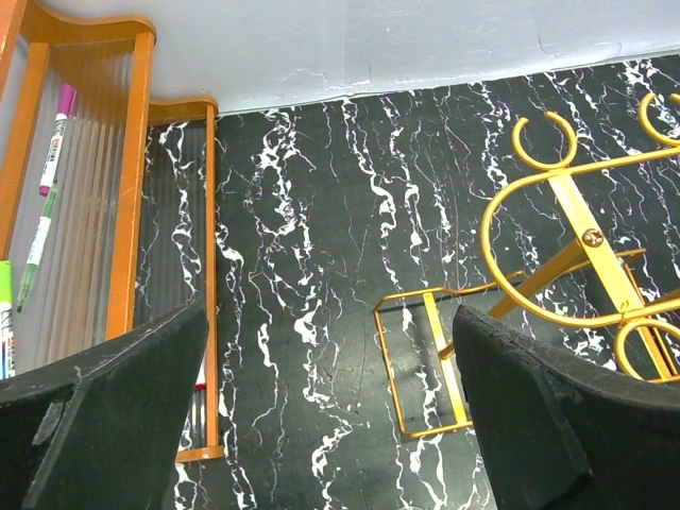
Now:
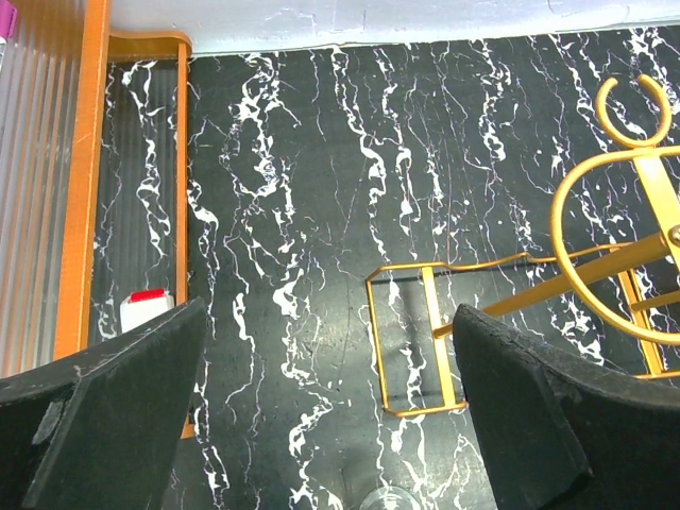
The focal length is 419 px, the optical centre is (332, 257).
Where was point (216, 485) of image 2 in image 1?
[244, 504]
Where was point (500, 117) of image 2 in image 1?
[502, 151]
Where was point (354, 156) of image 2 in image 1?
[365, 195]
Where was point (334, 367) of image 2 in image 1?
[352, 390]
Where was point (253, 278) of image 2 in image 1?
[276, 310]
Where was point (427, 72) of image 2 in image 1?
[430, 115]
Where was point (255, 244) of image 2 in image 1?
[277, 279]
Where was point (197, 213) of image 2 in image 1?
[224, 252]
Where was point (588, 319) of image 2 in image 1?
[601, 338]
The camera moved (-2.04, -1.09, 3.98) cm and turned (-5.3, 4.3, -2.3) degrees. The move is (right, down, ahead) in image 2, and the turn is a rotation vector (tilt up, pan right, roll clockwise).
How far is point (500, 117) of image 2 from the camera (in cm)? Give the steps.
Same point in image 1: (502, 151)
Lens distortion: small
Corrected for the turn = (502, 151) rotated by (5.3, -4.3, 2.3) degrees = (475, 119)
Shift in x = 475 - 500 = -25 px
Pixels from centre = 475 - 332 = 143 px
Depth = (focal length * move right - pixels from centre * move ahead) / shift = (419 * (-2.04) - 143 * 3.98) / (-25) = (-854.76 - 569.14) / (-25) = -1423.9 / (-25) = 57.0 cm
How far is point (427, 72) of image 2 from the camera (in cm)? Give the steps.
Same point in image 1: (430, 115)
Lens distortion: small
Corrected for the turn = (430, 115) rotated by (5.3, -4.3, 2.3) degrees = (407, 76)
Shift in x = 407 - 427 = -20 px
Pixels from centre = 407 - 332 = 75 px
Depth = (focal length * move right - pixels from centre * move ahead) / shift = (419 * (-2.04) - 75 * 3.98) / (-20) = (-854.76 - 298.5) / (-20) = -1153.26 / (-20) = 57.7 cm
